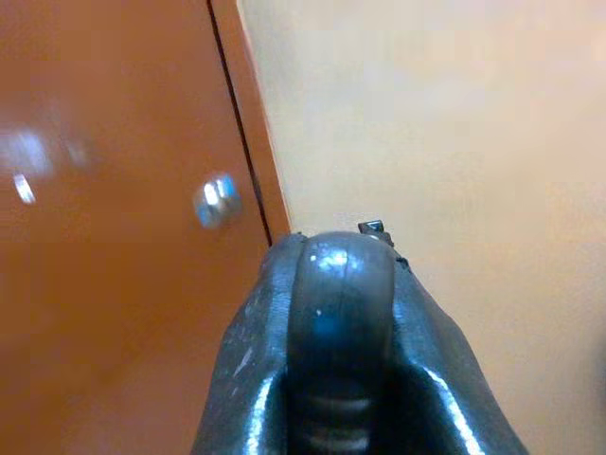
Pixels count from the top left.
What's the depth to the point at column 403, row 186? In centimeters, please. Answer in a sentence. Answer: The point at column 403, row 186 appears at a camera distance of 52.3 centimeters.
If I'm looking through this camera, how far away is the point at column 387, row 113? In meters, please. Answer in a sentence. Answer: In camera coordinates, the point at column 387, row 113 has a depth of 0.503 meters.
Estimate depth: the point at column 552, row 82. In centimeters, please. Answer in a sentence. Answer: Relative to the camera, the point at column 552, row 82 sits at a depth of 44.8 centimeters.
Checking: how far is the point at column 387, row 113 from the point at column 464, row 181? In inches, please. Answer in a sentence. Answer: From the point at column 387, row 113 to the point at column 464, row 181 it is 5.3 inches.
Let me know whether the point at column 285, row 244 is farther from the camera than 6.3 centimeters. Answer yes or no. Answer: Yes
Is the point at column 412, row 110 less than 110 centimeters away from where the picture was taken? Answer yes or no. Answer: Yes
